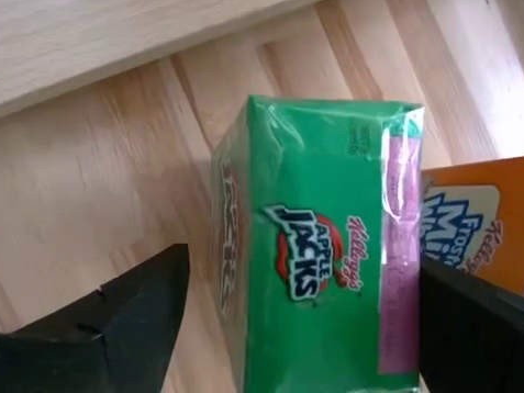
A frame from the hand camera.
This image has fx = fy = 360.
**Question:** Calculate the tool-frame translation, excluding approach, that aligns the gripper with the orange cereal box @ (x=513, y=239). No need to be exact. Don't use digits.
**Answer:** Right six centimetres, then up one centimetre.

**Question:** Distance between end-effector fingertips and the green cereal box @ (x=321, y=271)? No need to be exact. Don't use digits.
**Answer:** Three centimetres.

